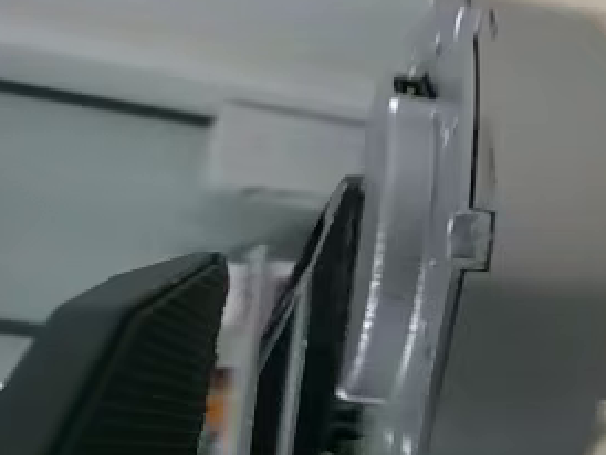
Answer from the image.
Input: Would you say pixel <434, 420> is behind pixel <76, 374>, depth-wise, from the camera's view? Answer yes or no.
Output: yes
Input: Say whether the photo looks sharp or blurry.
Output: The photo looks blurry.
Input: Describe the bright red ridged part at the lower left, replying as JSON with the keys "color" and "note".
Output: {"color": "black", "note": "The ridged part at the lower left is black or dark grey, not bright red."}
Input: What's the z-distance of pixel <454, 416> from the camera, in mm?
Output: 104 millimetres
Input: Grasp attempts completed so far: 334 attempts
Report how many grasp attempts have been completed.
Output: 334 grasp attempts have been completed.
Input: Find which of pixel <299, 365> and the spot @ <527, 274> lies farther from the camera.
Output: pixel <299, 365>
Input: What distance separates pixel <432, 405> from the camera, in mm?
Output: 103 millimetres
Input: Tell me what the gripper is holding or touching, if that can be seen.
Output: I can't tell from this view whether the gripper is holding or touching anything.
